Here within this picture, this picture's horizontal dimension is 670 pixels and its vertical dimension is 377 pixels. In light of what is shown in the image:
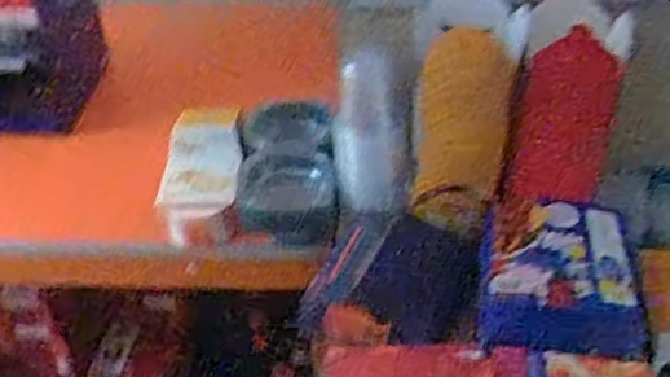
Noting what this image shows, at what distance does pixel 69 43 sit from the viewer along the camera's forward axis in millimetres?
1327

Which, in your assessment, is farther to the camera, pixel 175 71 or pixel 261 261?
pixel 175 71

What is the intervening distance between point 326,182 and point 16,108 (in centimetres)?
68.0

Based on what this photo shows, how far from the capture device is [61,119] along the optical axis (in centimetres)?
149.1

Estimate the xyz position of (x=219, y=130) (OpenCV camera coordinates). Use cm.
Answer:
(-16.2, -8.1, 112.2)

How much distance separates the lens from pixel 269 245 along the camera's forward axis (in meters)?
1.10

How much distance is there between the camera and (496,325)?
845mm

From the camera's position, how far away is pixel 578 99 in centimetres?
98.4

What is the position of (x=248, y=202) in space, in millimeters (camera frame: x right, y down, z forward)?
(-116, 19, 1084)

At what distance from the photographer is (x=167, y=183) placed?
1.10 metres

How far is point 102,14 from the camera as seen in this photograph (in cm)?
131.8

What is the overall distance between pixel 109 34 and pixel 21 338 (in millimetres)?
566

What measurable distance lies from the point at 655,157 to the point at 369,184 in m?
0.37

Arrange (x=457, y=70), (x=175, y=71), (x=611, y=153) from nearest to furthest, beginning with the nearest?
(x=457, y=70), (x=611, y=153), (x=175, y=71)

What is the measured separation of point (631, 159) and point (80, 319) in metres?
0.99

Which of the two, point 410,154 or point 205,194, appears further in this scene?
point 205,194

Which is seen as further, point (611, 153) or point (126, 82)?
point (126, 82)

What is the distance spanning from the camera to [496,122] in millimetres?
975

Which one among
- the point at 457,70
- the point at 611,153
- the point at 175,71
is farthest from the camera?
the point at 175,71

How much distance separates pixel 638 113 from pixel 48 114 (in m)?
1.02

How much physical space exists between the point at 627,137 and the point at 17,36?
92.8 cm

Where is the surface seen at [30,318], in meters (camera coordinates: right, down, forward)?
(-0.545, 0.232, 1.432)

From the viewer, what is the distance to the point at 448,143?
3.200 ft
